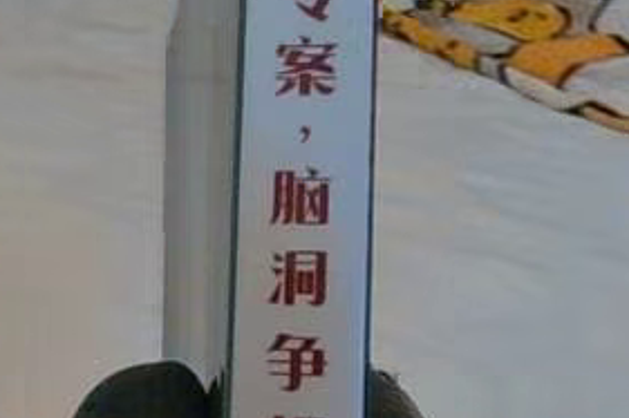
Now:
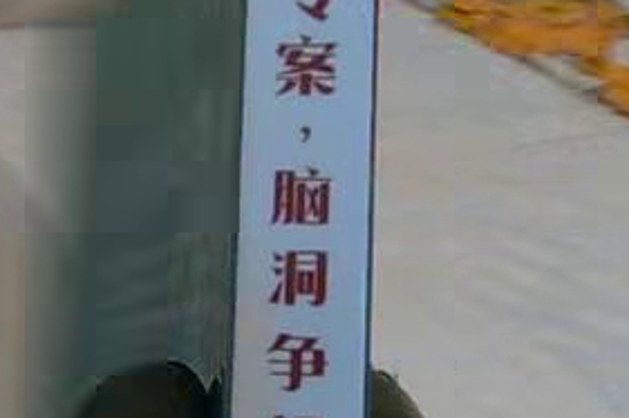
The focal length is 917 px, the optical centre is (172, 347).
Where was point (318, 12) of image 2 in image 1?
moved
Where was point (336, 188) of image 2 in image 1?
moved
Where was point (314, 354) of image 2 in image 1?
moved
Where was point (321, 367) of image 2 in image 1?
moved
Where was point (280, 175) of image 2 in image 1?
moved
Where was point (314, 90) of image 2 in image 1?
moved
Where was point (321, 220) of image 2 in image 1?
moved
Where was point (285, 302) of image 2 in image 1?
moved
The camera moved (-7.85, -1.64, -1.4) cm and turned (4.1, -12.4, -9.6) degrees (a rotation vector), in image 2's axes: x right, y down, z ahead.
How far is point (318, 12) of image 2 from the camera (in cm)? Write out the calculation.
Same point in image 1: it moved, so can't triangulate
Depth by eye ~ 7.2 cm
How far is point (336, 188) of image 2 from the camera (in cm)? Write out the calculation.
Same point in image 1: it moved, so can't triangulate
Depth by eye ~ 7.0 cm
